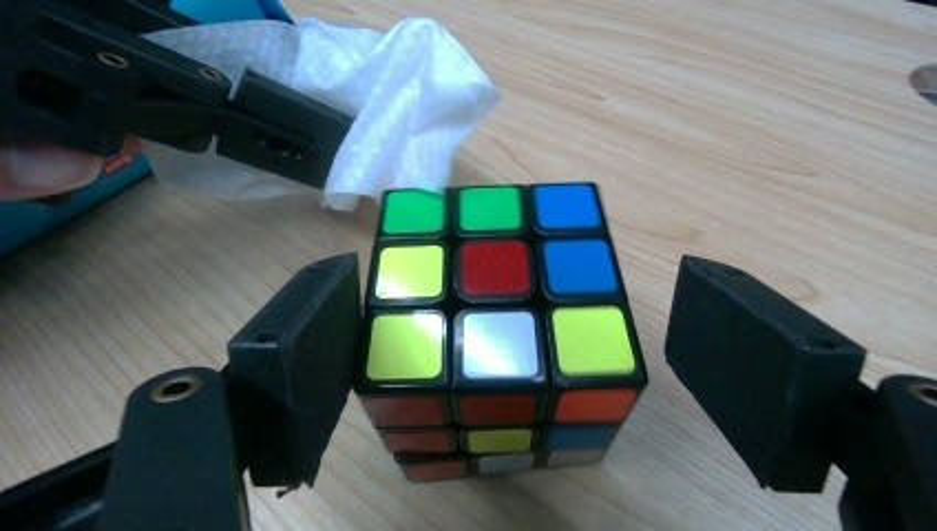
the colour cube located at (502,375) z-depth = 8 centimetres.
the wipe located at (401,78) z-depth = 13 centimetres.
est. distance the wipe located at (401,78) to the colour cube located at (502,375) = 9 centimetres.
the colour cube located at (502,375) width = 5 centimetres.
